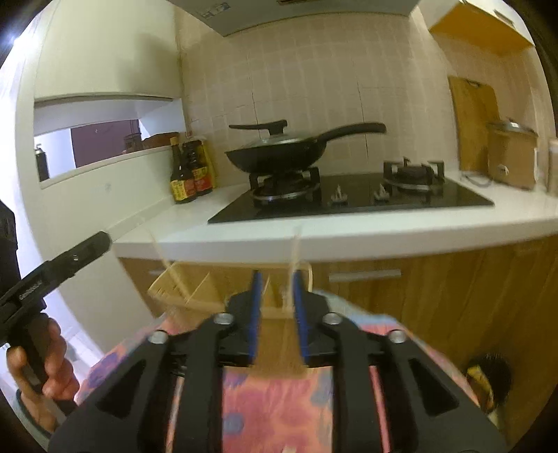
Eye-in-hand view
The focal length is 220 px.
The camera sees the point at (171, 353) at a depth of 2.4 inches.
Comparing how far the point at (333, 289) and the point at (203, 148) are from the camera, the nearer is the point at (333, 289).
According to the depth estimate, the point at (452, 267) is 13.1 inches from the camera.
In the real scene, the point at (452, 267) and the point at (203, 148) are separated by 39.3 inches, point to point.
